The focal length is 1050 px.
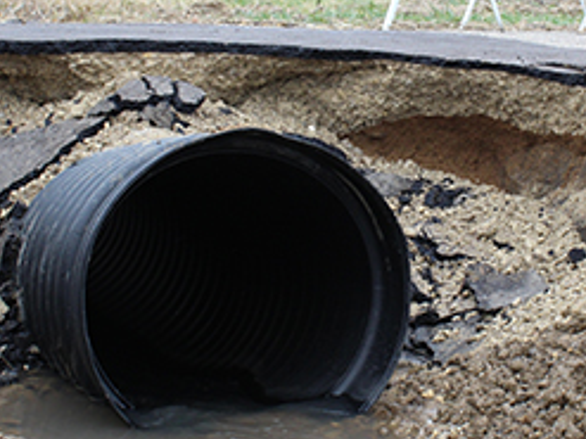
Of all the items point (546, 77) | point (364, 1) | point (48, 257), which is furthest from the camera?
point (364, 1)

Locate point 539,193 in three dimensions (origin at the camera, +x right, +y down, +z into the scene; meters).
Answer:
(1.25, -0.13, 5.21)

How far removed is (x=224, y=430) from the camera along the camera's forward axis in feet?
13.3

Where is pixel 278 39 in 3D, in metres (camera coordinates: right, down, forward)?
(-0.08, -1.04, 6.05)

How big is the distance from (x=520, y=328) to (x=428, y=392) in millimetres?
504

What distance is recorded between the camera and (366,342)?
4345 mm

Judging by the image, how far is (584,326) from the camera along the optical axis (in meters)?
4.15

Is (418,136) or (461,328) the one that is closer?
(461,328)

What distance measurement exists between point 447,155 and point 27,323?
92.9 inches

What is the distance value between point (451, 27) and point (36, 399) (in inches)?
237

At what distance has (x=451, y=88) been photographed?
17.8 feet

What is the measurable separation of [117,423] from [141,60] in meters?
2.10

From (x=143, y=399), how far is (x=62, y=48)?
1.93m

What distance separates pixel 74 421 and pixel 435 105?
8.22 ft

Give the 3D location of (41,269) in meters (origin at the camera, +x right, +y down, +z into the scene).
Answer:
(-0.92, 0.18, 4.03)

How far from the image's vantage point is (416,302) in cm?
473

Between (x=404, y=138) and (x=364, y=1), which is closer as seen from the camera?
(x=404, y=138)

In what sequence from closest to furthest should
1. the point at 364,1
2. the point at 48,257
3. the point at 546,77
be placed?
the point at 48,257 → the point at 546,77 → the point at 364,1

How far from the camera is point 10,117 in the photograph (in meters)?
5.34

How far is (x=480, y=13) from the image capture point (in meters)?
11.7

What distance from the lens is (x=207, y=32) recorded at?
6279 mm

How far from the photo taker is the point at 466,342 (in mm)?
4495

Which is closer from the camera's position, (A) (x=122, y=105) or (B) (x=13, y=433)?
(B) (x=13, y=433)
